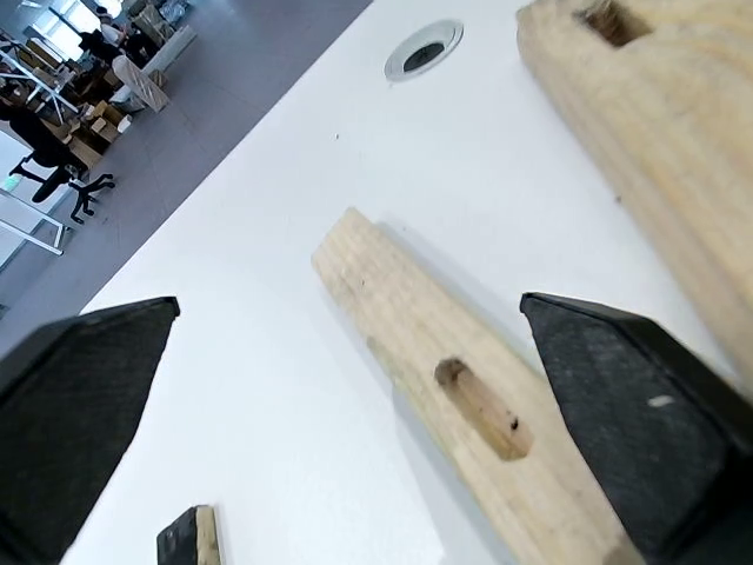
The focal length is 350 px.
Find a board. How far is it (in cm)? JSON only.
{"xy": [537, 523], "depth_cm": 8.3}
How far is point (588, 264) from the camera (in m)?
0.12
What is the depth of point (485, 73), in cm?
21.1
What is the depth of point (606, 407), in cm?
6.6
